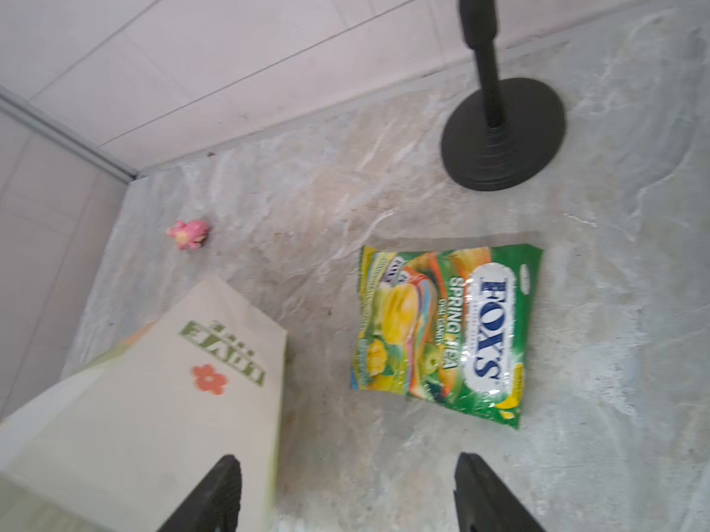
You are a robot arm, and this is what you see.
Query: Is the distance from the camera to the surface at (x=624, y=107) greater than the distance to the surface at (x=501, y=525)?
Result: yes
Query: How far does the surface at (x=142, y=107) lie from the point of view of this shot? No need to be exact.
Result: 575 mm
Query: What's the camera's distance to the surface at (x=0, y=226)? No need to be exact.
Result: 624 mm
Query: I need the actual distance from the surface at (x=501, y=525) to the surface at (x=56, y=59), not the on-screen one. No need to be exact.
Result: 746 mm
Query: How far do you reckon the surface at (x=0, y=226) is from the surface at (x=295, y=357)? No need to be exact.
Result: 671 mm
